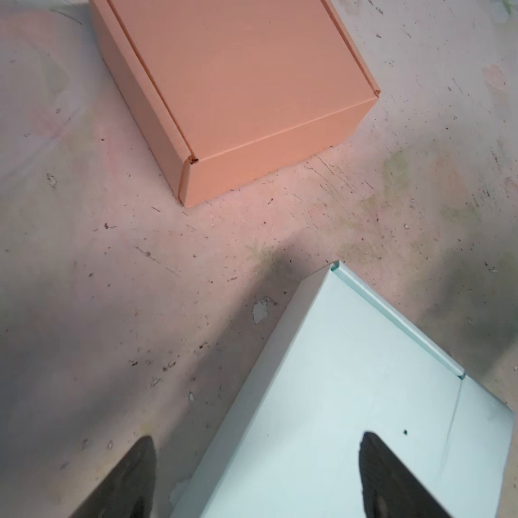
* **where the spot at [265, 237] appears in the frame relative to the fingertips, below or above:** Above.
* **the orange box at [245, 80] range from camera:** 17 cm.
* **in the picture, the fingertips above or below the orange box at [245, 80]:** Below.
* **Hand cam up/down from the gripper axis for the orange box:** Up.
